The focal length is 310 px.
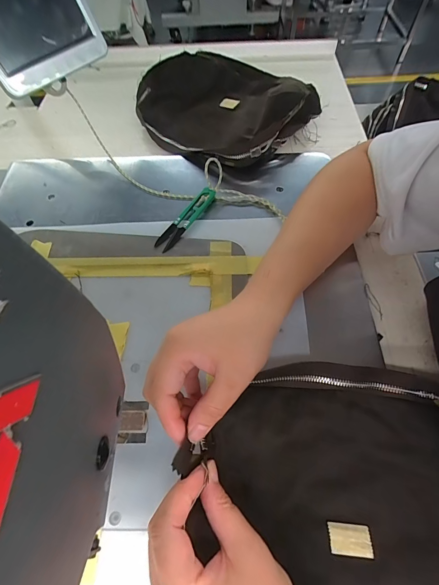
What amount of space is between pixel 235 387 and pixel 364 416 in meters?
0.128

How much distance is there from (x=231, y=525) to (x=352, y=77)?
8.813ft

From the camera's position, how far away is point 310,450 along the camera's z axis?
0.244m

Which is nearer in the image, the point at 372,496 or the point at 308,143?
the point at 372,496

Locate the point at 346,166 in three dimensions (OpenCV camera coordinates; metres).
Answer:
(0.125, -0.124, 0.301)

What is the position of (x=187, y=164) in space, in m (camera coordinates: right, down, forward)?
(-0.045, -0.179, 0.430)

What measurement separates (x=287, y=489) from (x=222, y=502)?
0.210 ft

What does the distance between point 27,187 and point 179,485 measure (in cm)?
41.9

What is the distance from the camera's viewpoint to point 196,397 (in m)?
0.261

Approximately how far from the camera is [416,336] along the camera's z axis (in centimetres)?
30.9

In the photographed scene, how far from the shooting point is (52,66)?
0.398m

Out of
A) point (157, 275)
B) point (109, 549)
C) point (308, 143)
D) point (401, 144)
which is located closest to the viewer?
point (109, 549)

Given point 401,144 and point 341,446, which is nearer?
point 341,446

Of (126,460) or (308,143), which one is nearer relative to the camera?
(126,460)

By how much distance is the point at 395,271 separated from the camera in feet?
1.134

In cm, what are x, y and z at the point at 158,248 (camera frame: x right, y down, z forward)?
(-7.1, -5.1, 35.7)

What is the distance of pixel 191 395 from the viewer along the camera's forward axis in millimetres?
260

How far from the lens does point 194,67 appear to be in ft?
1.584

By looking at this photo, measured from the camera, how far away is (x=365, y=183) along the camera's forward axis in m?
0.296

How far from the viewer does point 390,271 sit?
34.5 cm

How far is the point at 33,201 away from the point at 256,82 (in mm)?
375

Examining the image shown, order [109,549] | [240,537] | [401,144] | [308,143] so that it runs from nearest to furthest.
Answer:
[240,537] → [109,549] → [401,144] → [308,143]

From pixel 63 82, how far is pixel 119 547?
1.729 ft
